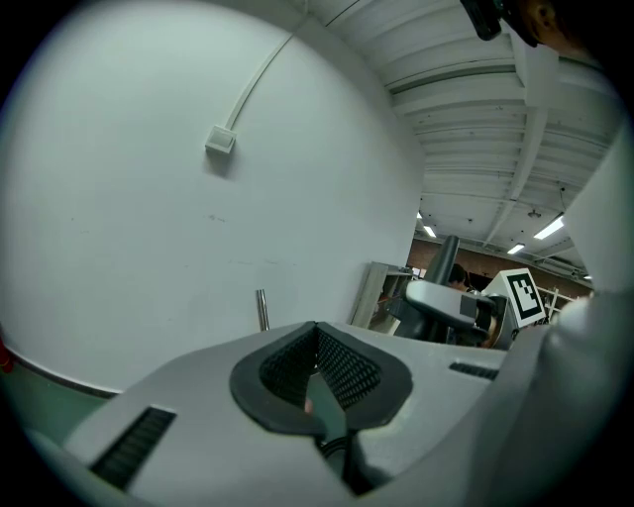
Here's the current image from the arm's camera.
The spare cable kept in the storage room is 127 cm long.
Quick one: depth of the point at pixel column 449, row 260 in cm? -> Around 15.3 centimeters.
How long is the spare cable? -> 127 cm
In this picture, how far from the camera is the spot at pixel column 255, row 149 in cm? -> Approximately 49.2 centimeters.
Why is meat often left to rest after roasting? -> Resting helps the meat keep more of its juices when it is cut.
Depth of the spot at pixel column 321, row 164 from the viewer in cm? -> Looks like 69.0 centimeters.
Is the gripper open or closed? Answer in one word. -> Open
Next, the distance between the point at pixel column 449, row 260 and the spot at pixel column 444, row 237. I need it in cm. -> It's about 603.6 centimeters.
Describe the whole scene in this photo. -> A pale device with a dark, textured V-shaped part sits in the foreground, in front of a large white wall. To the right is an indoor space with a white beamed ceiling, bright lights, shelving and a white block with a black-and-white square marker. The view is a wide fisheye one with black corners.
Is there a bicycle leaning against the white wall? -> No, there isn't.
